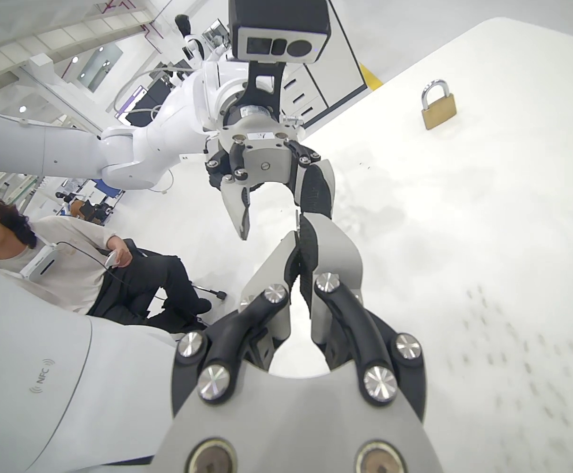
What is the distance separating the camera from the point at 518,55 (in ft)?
0.94

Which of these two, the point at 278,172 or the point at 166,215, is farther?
the point at 166,215

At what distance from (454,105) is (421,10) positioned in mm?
3226

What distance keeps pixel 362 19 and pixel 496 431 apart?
455.9cm

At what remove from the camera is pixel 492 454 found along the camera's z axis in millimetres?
139

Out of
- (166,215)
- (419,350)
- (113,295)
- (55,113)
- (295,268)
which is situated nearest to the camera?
(419,350)

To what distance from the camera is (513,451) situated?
132 millimetres

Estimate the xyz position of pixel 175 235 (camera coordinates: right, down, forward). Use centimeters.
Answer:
(-141.5, -2.4, 291.6)

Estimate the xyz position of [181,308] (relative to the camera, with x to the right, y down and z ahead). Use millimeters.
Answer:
(-596, 410, 1299)

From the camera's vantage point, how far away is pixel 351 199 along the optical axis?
35.0 cm

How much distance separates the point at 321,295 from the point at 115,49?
22.483 ft

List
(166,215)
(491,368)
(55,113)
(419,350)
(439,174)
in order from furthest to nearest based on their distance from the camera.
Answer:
(55,113) → (166,215) → (439,174) → (491,368) → (419,350)

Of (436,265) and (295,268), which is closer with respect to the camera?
(295,268)

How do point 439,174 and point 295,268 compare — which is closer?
point 295,268

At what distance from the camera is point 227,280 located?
5.853ft

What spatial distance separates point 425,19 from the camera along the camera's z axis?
2009 mm

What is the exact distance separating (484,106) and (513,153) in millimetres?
104

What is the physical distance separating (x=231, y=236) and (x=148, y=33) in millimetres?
5471

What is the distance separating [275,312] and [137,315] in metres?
1.26

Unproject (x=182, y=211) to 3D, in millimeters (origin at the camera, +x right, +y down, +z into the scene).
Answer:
(-1465, -370, 3219)

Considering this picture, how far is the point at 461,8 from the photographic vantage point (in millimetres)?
1733

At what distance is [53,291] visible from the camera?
2.866ft

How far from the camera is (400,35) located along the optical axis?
2.15m
